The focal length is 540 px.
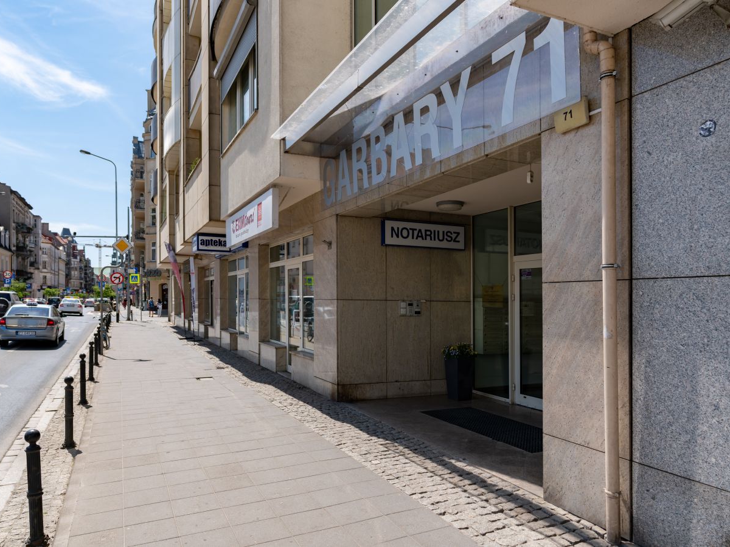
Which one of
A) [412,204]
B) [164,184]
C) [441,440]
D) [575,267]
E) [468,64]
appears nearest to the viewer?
[575,267]

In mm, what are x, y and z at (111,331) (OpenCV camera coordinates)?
(-12352, 2825, 26210)

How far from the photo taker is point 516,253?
864 centimetres

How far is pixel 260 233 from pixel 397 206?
261cm

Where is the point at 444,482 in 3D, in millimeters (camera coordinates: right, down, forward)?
(758, 1982, 5155)

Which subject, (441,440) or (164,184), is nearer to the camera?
(441,440)

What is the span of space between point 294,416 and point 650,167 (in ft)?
19.2

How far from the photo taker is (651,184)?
370cm

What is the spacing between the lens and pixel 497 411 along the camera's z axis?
8.18 metres

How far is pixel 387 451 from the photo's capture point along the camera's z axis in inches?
242

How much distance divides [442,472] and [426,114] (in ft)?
12.9

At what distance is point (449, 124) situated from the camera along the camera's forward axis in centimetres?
584

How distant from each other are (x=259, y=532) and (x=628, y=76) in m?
4.28

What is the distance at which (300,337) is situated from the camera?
1117cm

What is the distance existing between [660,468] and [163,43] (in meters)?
27.6

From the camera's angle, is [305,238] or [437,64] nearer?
[437,64]

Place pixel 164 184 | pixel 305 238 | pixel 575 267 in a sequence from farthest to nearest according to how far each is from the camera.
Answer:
pixel 164 184 > pixel 305 238 > pixel 575 267

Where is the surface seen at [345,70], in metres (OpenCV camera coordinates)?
(-0.23, -2.40, 6.39)

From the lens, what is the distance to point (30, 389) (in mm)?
10669

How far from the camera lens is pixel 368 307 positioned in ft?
29.6

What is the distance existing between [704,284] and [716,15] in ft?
5.34

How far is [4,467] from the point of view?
586 cm

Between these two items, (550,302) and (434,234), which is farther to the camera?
(434,234)
